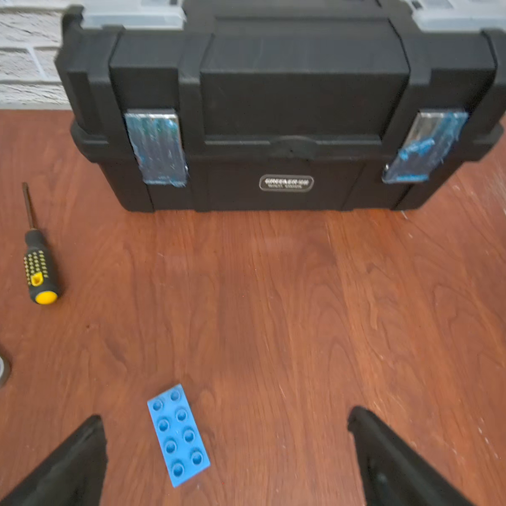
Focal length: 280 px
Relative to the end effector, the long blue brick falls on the left.
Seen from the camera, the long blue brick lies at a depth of 0.229 m.
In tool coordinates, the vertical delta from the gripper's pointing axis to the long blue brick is 0.136 m down.
